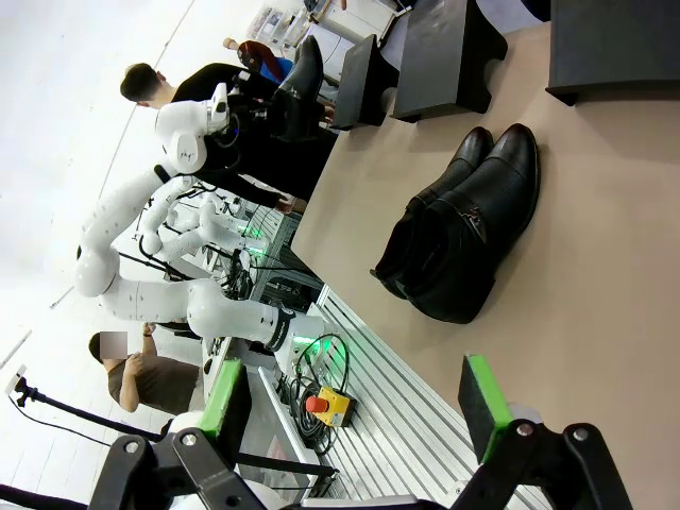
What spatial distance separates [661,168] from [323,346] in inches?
36.15

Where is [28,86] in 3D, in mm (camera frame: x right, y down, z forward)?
(-3450, -1943, 2898)

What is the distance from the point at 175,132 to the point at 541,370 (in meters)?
0.854

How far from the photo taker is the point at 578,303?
330 millimetres

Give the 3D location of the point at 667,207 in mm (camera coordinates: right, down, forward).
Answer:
(302, -51, 261)

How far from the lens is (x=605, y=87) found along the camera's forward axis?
0.979ft

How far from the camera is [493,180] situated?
424mm

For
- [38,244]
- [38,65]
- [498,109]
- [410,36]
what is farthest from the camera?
[38,244]

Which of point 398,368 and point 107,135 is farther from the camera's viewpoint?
point 107,135

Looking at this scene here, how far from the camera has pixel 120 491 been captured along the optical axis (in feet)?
0.242

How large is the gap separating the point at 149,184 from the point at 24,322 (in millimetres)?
3252

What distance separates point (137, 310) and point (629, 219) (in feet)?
3.476

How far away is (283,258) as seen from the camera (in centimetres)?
212.9

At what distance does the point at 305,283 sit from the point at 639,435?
6.809 ft

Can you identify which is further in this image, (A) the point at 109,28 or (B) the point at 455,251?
(A) the point at 109,28

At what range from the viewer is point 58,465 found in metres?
1.752

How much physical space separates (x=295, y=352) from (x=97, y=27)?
13.825 feet

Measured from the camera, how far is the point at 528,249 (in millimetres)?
411

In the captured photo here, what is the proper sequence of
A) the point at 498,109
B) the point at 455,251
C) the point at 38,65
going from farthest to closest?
1. the point at 38,65
2. the point at 498,109
3. the point at 455,251

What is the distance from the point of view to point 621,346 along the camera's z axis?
272 millimetres

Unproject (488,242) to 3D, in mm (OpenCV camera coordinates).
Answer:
(165, -22, 409)

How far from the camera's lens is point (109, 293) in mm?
903

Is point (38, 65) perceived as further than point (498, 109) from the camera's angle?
Yes
